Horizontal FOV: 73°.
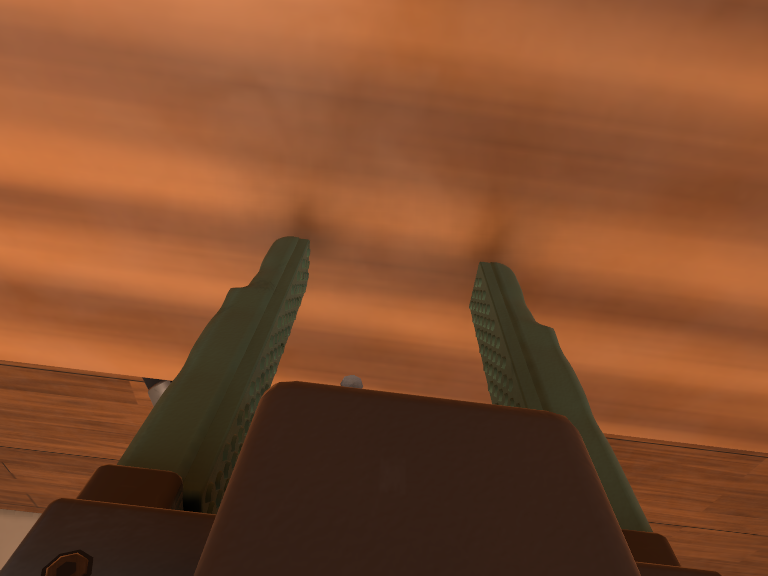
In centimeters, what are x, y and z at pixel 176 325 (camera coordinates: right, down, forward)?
(-8.5, 1.5, 21.2)

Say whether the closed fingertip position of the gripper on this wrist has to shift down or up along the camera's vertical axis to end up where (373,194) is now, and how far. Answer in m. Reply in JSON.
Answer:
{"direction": "up", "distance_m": 0.025}

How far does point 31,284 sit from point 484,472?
0.216 m

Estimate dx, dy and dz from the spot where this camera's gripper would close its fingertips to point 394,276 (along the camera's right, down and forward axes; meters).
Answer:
(0.001, 0.001, 0.018)

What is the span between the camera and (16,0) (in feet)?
0.433

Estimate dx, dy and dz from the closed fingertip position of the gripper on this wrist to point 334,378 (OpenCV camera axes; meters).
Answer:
(-0.024, 0.045, 0.061)

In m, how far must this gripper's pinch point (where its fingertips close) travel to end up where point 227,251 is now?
0.061

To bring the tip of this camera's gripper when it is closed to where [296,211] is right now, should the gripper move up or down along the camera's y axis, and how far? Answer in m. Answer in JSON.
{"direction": "up", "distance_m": 0.020}

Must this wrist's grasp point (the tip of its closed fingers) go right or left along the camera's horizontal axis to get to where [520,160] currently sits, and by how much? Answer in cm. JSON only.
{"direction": "right", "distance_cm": 3.8}

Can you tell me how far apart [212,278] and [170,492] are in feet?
0.427

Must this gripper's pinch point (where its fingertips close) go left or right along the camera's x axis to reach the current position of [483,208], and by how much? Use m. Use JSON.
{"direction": "right", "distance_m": 0.029}

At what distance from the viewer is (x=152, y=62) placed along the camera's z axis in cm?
14.0

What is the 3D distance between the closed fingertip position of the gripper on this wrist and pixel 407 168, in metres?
0.034

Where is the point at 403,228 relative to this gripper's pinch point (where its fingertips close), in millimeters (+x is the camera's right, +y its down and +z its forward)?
(4, -15, 3)

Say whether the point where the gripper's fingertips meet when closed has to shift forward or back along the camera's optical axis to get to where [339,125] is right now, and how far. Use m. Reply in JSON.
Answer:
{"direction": "back", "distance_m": 0.019}

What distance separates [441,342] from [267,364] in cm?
10.8

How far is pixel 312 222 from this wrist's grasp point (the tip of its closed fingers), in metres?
0.032

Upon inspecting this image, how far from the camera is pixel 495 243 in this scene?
0.174 meters

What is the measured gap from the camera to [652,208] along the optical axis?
16.1 centimetres

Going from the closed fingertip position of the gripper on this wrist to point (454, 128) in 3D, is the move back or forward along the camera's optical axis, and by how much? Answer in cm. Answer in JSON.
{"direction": "back", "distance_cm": 2.1}
